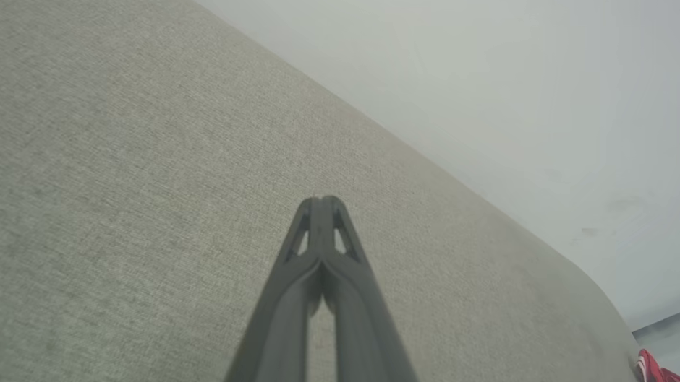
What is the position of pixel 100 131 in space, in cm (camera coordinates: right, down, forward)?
(-14.0, -3.5, 20.4)

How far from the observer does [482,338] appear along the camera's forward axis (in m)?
0.297

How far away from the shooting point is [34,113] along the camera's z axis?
186 mm

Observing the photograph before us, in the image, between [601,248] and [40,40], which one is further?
[601,248]

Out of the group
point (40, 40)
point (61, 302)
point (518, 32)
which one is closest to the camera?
point (61, 302)

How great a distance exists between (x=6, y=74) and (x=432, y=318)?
1.049 feet

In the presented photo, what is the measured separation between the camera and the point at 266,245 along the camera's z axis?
22.5 centimetres

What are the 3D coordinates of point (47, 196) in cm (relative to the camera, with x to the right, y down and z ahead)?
(-14.2, 0.3, 16.8)

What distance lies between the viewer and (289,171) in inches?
11.03

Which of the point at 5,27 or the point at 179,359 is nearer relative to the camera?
the point at 179,359

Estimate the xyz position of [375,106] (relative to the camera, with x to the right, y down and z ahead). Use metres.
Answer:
(0.068, -0.160, 0.664)

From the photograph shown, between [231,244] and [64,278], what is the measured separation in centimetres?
8.2

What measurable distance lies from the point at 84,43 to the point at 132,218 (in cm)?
14.8

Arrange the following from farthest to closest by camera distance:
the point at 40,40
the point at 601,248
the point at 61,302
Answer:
the point at 601,248
the point at 40,40
the point at 61,302

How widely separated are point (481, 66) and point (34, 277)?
644 mm

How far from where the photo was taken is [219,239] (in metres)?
0.208

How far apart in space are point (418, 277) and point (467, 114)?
462 millimetres

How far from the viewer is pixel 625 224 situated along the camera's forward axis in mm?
794

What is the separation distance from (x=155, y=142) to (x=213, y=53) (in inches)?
5.75

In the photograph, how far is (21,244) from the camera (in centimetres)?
15.1

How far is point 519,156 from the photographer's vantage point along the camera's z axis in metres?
0.710

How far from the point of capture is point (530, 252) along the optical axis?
0.483 meters
